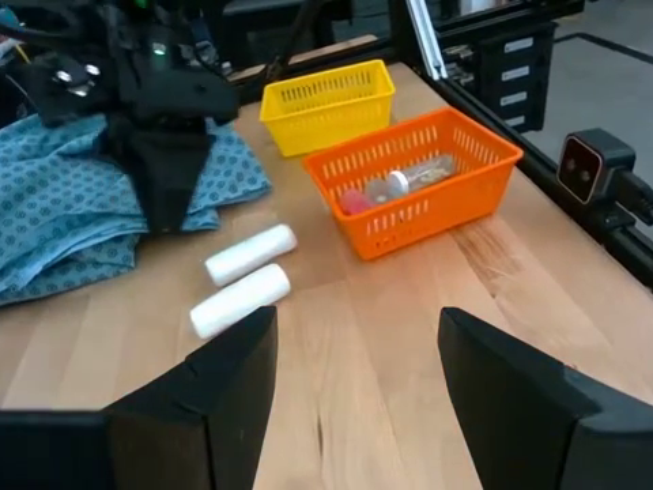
- how much left or right till im lined up with the orange basket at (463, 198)
(A) 4.3 inches to the left
(B) 4.3 inches to the right
- B
- The orange basket: how far in front of the fingers, along the direction the hand points?
(A) 20.4 inches
(B) 41.6 inches
(C) 10.0 inches
- C
